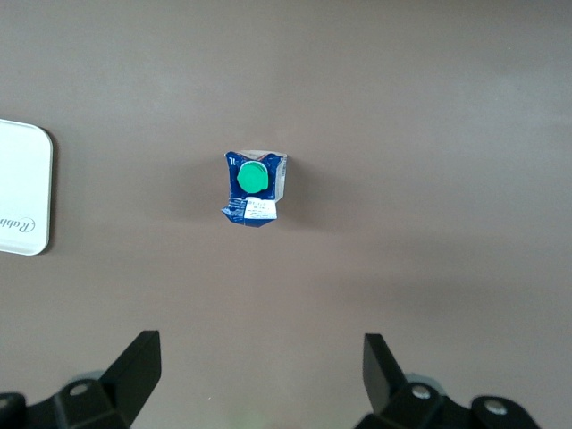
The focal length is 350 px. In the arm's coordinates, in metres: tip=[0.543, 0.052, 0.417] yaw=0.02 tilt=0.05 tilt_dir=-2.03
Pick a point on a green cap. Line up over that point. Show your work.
Green cap: pixel (253, 173)
Spot straight below the gripper: (285, 210)
Error right in the image: about -0.030 m
Error up in the image: about 0.071 m
Image right, in the arm's axes = (cos(yaw), sin(yaw)) = (cos(0.02), sin(0.02)) = (1.000, 0.020)
Image up, in the arm's axes = (-sin(yaw), cos(yaw)) = (-0.020, 1.000)
Move = error right * image right + error up * image up = -0.030 * (1.000, 0.020) + 0.071 * (-0.020, 1.000) = (-0.031, 0.070) m
New position = tip + move = (0.543, 0.052) + (-0.031, 0.070) = (0.512, 0.122) m
Length of the move = sqrt((-0.031)^2 + 0.070^2) = 0.077 m
Lined up to begin with (within 0.02 m)? 0.077 >= 0.02, so no
